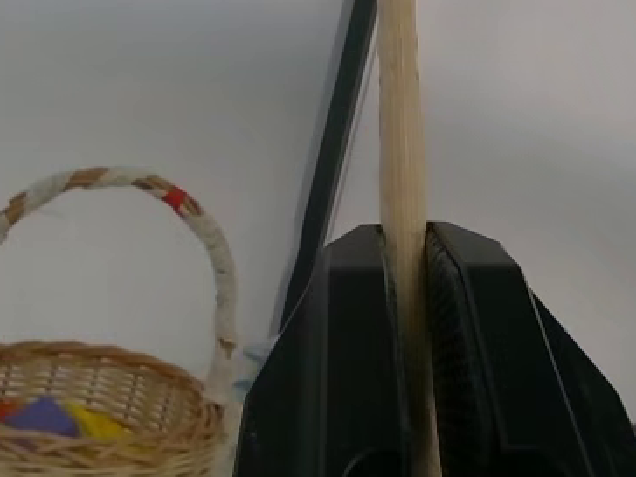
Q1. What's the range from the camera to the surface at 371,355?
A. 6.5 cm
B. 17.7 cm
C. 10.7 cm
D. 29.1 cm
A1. A

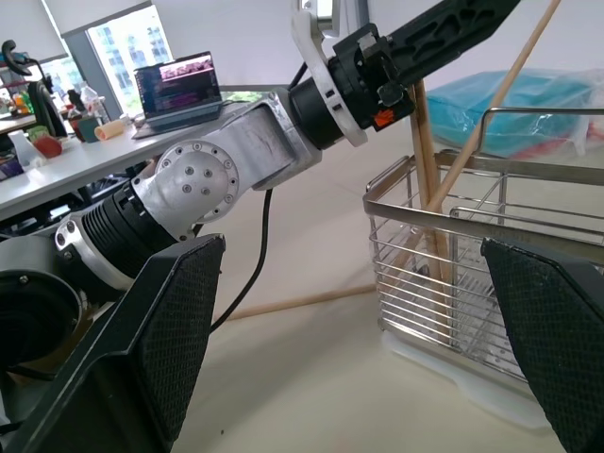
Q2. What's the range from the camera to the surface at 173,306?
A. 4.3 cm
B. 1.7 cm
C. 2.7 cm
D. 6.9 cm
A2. D

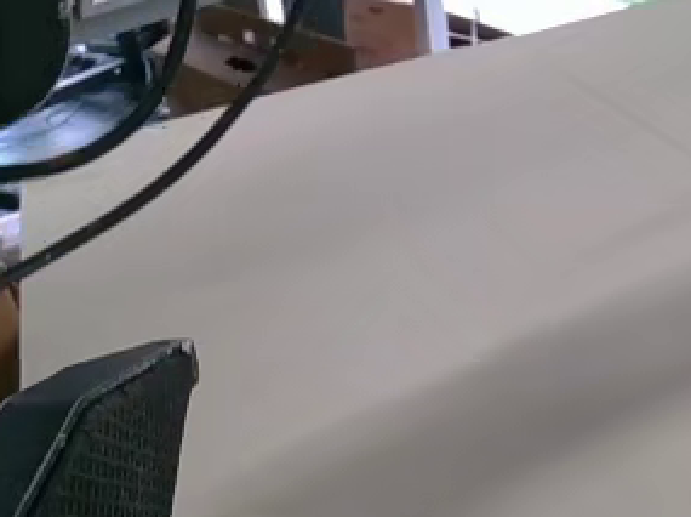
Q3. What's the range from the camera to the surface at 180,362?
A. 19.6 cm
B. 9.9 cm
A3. B

